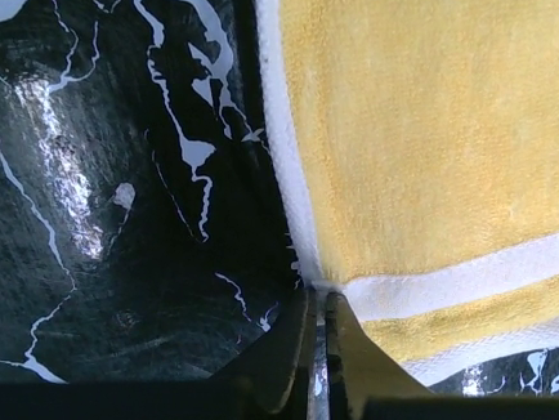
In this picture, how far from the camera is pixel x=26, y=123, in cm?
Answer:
12.0 cm
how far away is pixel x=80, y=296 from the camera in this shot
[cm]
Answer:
13.8 cm
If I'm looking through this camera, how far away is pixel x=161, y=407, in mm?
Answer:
40 mm
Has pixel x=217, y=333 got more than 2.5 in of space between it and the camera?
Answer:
yes
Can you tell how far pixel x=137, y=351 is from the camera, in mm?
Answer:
147 mm
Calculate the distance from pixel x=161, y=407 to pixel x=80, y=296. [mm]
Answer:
107 mm
